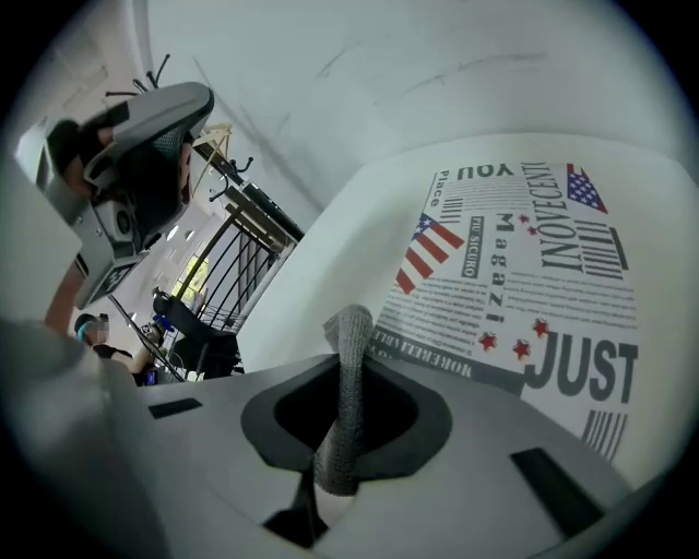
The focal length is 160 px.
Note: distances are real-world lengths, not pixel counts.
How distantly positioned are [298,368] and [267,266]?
3348mm

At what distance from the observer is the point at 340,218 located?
33.0cm

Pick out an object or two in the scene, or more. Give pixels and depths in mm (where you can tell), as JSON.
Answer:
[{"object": "grey cloth", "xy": [347, 376], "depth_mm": 90}, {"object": "book", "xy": [525, 261]}]

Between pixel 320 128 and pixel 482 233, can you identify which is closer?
pixel 482 233

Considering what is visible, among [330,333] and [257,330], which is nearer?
[330,333]

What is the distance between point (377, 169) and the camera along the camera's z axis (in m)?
0.38

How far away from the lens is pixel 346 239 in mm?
269

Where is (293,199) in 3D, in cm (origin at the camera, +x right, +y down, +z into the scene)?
(-33.8, -46.0, 89.7)

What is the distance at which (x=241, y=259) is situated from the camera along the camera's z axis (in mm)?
2802

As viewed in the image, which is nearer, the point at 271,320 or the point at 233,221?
the point at 271,320

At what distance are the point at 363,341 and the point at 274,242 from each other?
8.944 feet

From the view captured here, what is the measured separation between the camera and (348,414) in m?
0.08

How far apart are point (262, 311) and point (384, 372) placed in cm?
30.6

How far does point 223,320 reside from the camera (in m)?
2.40

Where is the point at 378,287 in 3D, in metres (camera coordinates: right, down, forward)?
(0.030, 0.012, 0.178)

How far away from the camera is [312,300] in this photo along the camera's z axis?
0.761 ft

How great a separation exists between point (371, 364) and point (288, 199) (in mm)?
1066

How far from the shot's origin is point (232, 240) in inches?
96.99
